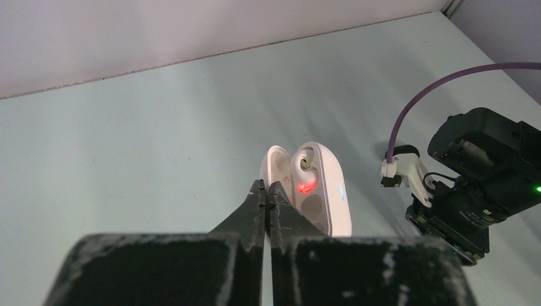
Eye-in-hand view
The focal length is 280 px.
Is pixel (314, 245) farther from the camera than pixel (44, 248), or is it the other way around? pixel (44, 248)
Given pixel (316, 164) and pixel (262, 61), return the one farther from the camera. pixel (262, 61)
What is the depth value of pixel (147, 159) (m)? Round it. 0.46
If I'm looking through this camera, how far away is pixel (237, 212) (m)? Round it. 0.10
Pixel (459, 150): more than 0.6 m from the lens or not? No.
